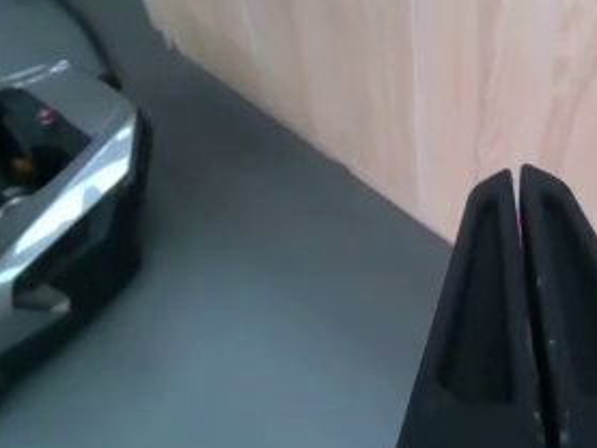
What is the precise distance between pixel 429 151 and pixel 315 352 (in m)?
0.306

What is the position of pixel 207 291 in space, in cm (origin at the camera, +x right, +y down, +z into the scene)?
(-12.0, 9.8, 106.3)

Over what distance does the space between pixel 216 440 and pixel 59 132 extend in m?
0.480

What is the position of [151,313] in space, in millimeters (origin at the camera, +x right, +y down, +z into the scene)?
(-194, 126, 1059)

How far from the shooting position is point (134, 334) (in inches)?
41.07

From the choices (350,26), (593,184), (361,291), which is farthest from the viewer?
(361,291)

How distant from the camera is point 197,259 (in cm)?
110.2

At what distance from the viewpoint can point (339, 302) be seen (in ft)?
3.330

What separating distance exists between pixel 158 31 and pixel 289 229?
0.561 metres

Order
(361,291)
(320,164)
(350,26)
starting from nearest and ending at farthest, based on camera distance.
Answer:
(350,26) → (361,291) → (320,164)

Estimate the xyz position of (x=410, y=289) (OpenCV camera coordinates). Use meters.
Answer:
(0.160, 0.096, 1.008)

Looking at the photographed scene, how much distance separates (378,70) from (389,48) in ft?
0.142

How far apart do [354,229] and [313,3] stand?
1.099 ft

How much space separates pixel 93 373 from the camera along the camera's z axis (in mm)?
1018

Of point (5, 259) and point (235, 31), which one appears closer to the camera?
point (5, 259)

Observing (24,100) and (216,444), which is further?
(24,100)

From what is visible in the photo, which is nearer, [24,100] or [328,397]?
[328,397]

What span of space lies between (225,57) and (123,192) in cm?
30.6

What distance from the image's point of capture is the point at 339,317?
1000mm

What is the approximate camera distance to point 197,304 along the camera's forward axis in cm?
105.3

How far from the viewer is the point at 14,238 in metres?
0.988

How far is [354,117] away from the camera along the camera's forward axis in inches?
39.60

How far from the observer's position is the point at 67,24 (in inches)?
58.51
